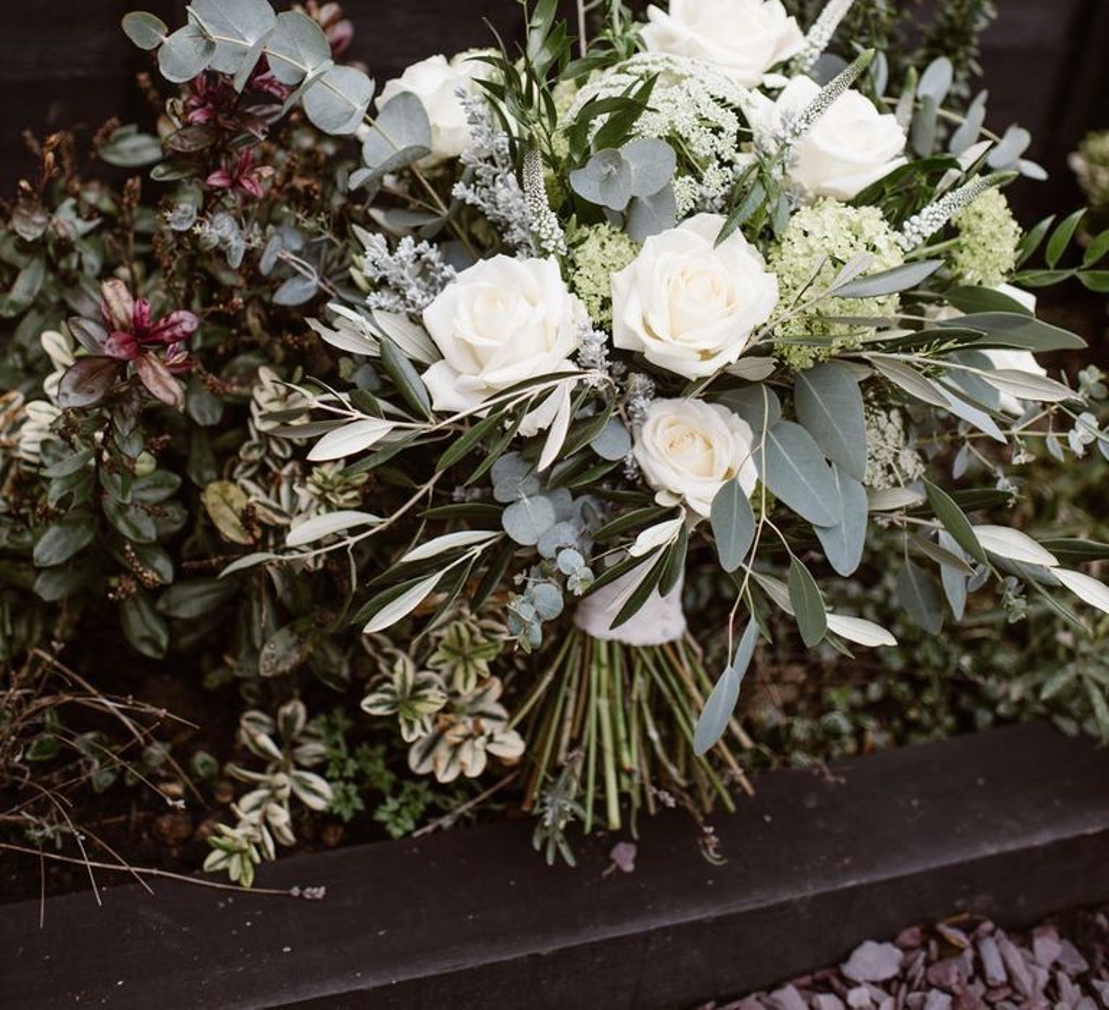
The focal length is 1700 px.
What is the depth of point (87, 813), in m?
0.984
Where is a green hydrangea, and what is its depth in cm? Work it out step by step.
Position in the image: (819, 269)
Endpoints: (799, 370), (851, 207)
Span in pixels = sqrt((851 - 799)**2 + (370 - 207)**2) = 171 px
True span ~ 8.1 cm
Distance from the camera = focal length * true span / span in pixels = 1700 * 8.1 / 171 = 80.5 cm
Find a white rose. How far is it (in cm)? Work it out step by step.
Position in the image: (500, 331)
Endpoints: (429, 391), (560, 279)
Span in pixels = sqrt((560 - 429)**2 + (391 - 279)**2) = 172 px
True span ~ 8.0 cm
Distance from the camera = focal length * true span / span in pixels = 1700 * 8.0 / 172 = 79.1 cm
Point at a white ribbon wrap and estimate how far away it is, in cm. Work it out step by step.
Position in the image: (640, 624)
Endpoints: (575, 611), (685, 616)
Span in pixels = sqrt((685 - 575)**2 + (616 - 611)**2) = 110 px
True span ~ 6.2 cm
Distance from the camera = focal length * true span / span in pixels = 1700 * 6.2 / 110 = 95.8 cm
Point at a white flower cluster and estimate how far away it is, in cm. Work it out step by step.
Position in the image: (683, 119)
Endpoints: (628, 59), (734, 178)
Span in pixels = sqrt((734 - 628)**2 + (178 - 59)**2) = 159 px
True span ~ 7.7 cm
Distance from the camera = focal length * true span / span in pixels = 1700 * 7.7 / 159 = 82.3 cm
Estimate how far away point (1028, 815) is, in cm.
107.0
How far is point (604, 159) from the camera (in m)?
0.798
